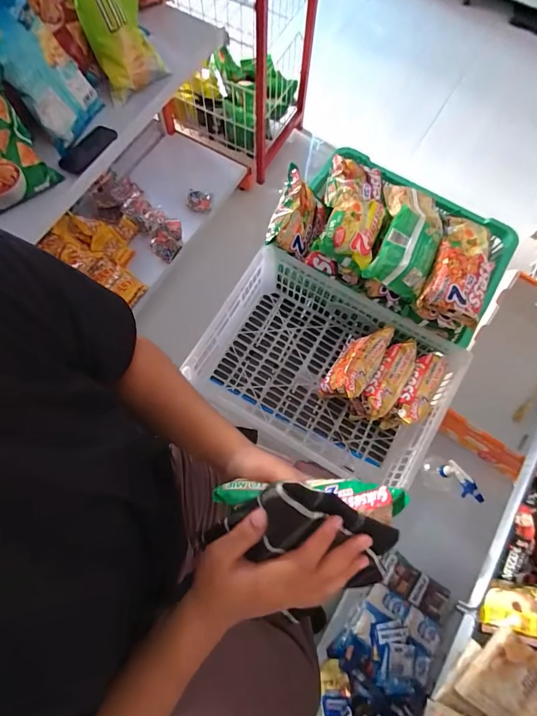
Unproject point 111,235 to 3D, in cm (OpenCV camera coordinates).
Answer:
(-52.2, -38.7, 120.7)

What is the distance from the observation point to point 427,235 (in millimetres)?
654

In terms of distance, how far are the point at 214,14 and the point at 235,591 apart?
1.534 metres

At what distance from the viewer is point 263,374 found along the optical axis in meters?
0.757

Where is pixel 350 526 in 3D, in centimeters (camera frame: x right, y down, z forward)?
(6.8, 14.4, 27.4)

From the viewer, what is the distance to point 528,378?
3.880 feet

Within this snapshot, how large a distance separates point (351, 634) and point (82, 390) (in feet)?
3.015

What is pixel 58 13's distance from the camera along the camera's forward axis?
848mm

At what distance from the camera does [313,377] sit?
2.466 ft

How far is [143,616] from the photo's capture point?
1.019 feet

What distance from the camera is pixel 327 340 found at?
78.5 cm

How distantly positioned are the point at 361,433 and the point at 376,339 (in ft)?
0.651

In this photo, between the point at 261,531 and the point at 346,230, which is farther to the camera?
the point at 346,230

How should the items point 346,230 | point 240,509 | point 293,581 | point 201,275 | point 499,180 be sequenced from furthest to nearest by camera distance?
point 499,180 → point 201,275 → point 346,230 → point 240,509 → point 293,581

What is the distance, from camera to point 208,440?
36.1cm

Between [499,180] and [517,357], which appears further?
[499,180]

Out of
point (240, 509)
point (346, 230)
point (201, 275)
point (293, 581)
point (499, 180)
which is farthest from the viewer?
point (499, 180)

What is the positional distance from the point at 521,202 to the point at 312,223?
1897 millimetres

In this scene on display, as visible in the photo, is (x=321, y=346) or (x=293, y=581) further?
(x=321, y=346)

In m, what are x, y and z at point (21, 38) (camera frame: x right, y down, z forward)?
(-0.493, -0.622, 0.775)

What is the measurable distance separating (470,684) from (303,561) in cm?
40.7

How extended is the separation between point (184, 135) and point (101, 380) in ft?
4.835

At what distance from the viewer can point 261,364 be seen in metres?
0.764
